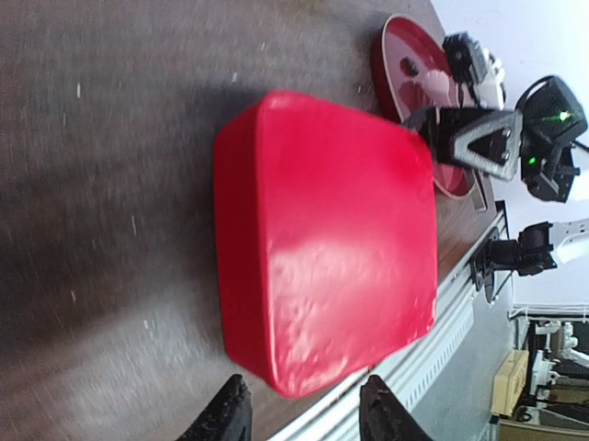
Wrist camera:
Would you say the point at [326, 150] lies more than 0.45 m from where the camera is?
No.
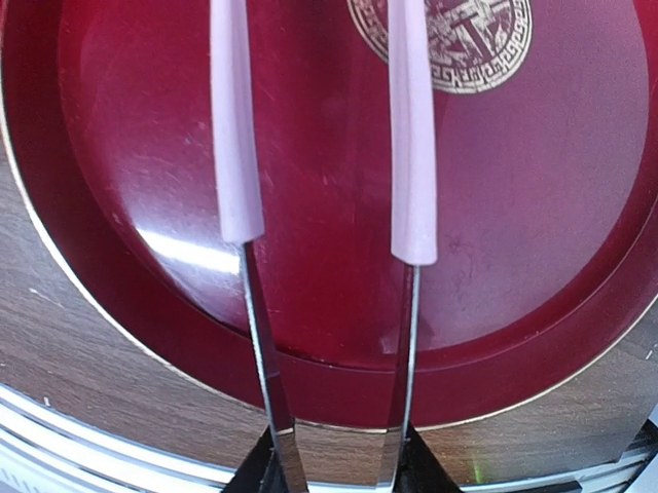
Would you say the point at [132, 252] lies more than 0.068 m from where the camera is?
Yes.
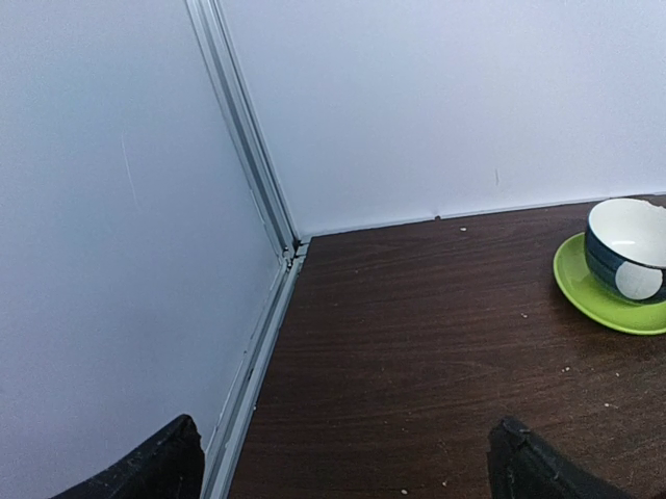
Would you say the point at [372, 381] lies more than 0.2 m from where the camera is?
Yes.
